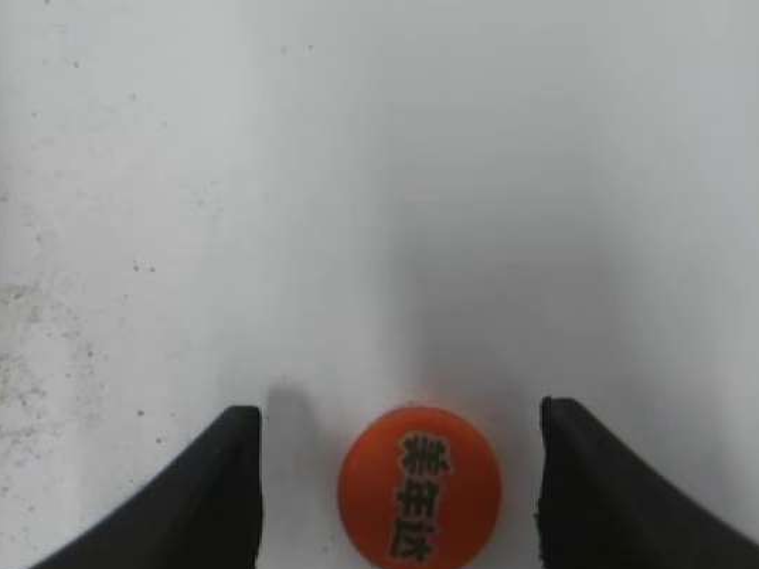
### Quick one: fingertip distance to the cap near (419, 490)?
0.7 centimetres

